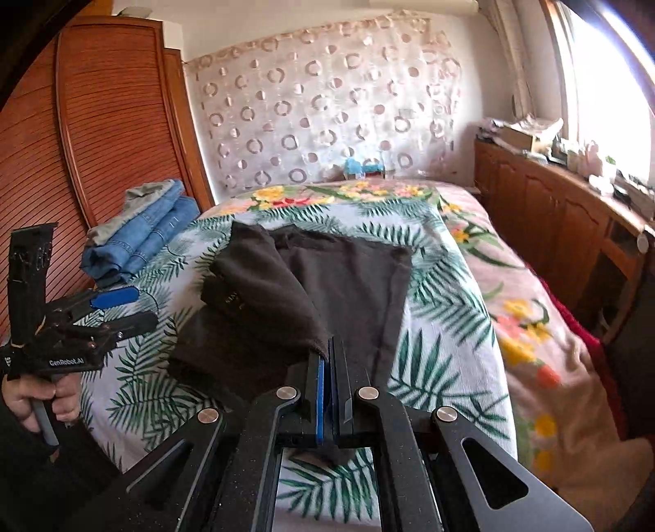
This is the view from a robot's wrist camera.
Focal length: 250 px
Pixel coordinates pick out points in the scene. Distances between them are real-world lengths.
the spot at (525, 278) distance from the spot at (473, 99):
176 cm
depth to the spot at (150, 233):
42 cm
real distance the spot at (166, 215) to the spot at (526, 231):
168 cm
